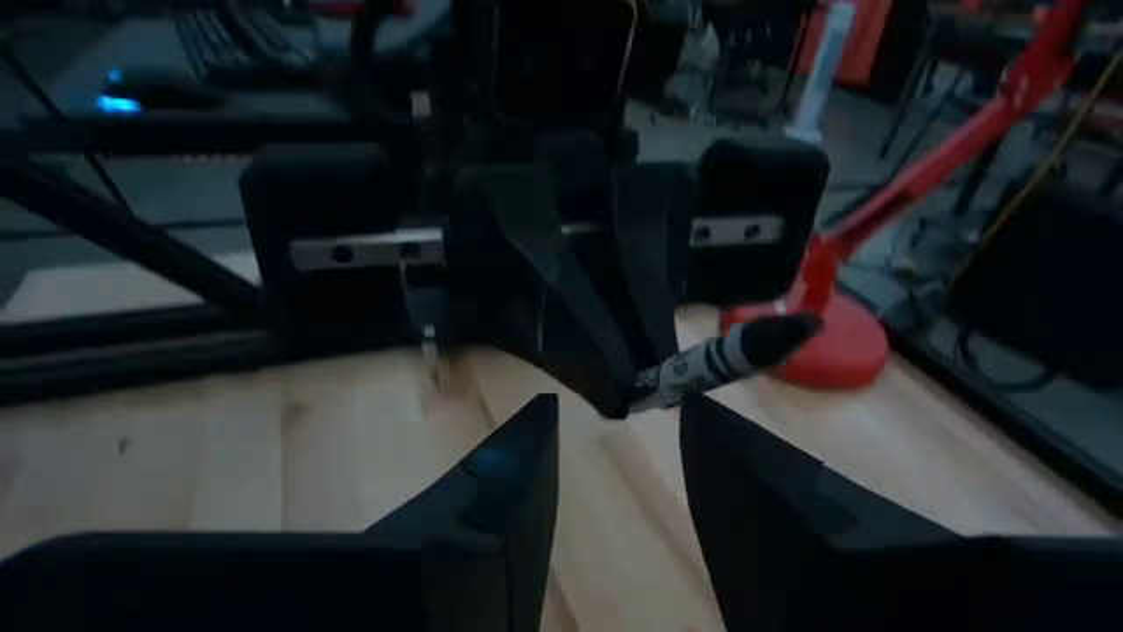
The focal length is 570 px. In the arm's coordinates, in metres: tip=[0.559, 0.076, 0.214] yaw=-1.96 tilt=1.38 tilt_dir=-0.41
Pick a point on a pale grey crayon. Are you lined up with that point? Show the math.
Pale grey crayon: at (723, 357)
Spot straight below the gripper: below the picture
Error right in the picture ≈ 0.013 m
Error up in the picture ≈ -0.005 m, ignoring height (the point only appears above the landing spot because of the viewpoint)
Picture right, in the arm's axes = (cos(yaw), sin(yaw)) = (cos(-1.96), sin(-1.96)) = (-0.379, -0.925)
Picture up, in the arm's axes = (-sin(yaw), cos(yaw)) = (0.925, -0.379)
Move = error right · picture right + error up · picture up = 0.013 · (-0.379, -0.925) + (-0.005) · (0.925, -0.379) = (-0.010, -0.010) m
New position = tip + move = (0.559, 0.076) + (-0.010, -0.010) = (0.549, 0.066) m
Length of the move = √((-0.010)² + (-0.010)²) = 0.014 m
Lined up (within 0.02 m)? 0.014 < 0.02, so yes
